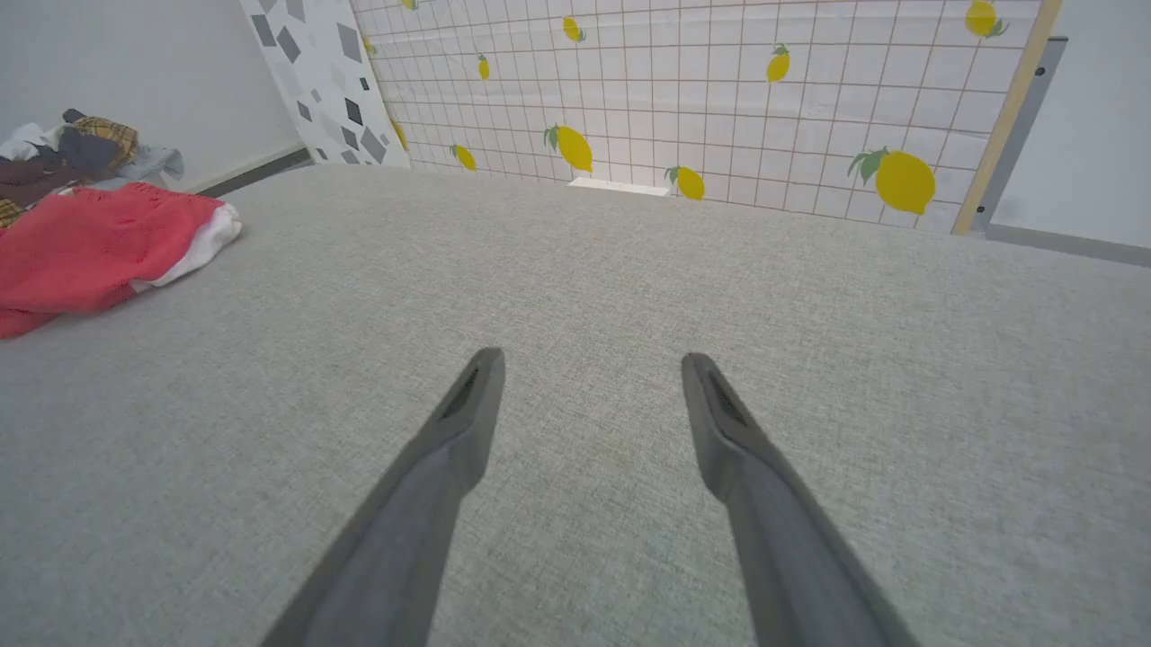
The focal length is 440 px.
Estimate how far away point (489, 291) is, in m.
0.24
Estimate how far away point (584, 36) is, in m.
0.71
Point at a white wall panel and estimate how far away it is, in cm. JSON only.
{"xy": [718, 81], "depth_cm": 64.3}
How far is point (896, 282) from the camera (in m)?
0.21
